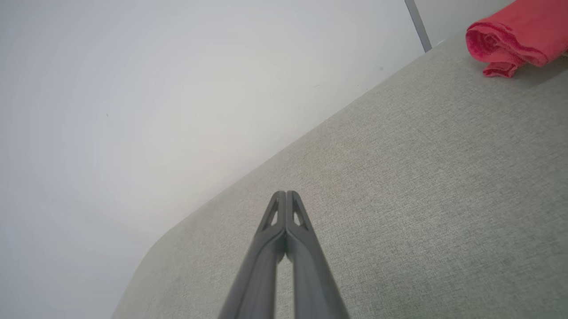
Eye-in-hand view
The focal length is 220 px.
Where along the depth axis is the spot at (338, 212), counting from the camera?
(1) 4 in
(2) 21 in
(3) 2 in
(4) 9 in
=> 4
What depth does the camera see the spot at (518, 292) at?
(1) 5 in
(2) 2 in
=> 1
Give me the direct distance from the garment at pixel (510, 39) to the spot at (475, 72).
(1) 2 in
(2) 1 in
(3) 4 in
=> 1
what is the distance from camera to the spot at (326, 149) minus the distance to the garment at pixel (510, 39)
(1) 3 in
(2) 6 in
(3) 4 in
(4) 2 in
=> 2
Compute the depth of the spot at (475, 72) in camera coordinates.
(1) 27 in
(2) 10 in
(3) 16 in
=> 2
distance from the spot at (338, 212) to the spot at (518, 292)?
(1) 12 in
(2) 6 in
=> 2
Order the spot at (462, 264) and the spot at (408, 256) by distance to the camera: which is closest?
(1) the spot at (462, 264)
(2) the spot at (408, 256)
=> 1
